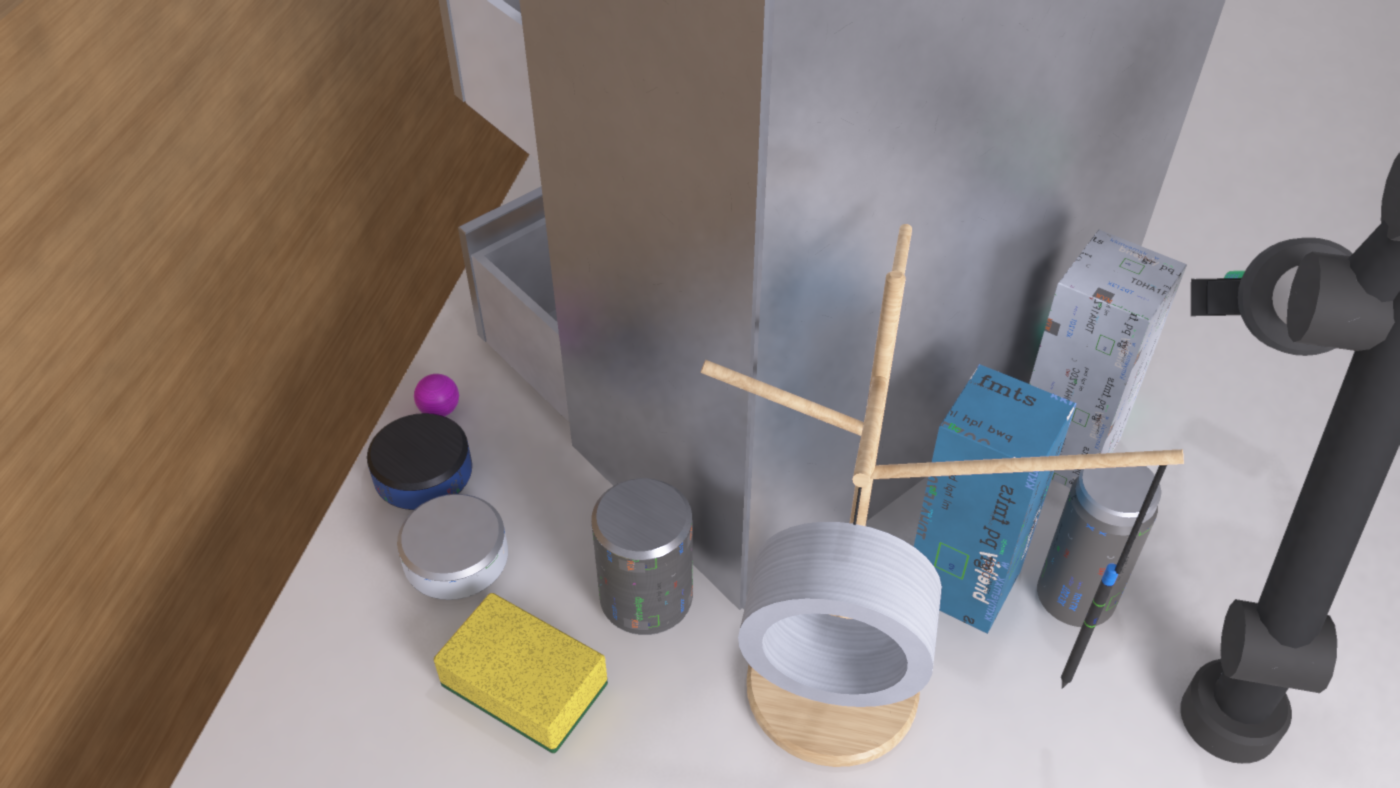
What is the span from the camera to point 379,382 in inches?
58.92

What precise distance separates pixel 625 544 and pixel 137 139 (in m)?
0.498

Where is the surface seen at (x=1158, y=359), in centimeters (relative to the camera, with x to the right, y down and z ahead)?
(43.0, -3.2, 117.3)

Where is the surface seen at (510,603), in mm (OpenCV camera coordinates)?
(-143, 159, 947)

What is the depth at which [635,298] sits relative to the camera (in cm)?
86.1

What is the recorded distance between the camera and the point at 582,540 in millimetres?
1034

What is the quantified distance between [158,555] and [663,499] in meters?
0.493

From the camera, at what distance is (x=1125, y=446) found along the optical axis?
1102 millimetres

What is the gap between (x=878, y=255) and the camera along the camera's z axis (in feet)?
2.630

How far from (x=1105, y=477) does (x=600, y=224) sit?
0.399 metres

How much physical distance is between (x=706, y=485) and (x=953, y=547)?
0.188m

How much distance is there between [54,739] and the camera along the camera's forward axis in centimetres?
101.2

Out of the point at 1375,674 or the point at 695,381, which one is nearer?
the point at 695,381

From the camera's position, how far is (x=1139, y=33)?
864 mm

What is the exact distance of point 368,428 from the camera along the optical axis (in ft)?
4.889

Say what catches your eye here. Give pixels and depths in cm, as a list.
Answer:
- ball (436, 394): 109.6 cm
- box (1104, 339): 94.7 cm

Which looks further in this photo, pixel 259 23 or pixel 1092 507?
pixel 259 23

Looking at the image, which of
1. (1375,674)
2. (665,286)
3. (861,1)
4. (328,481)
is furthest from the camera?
(328,481)
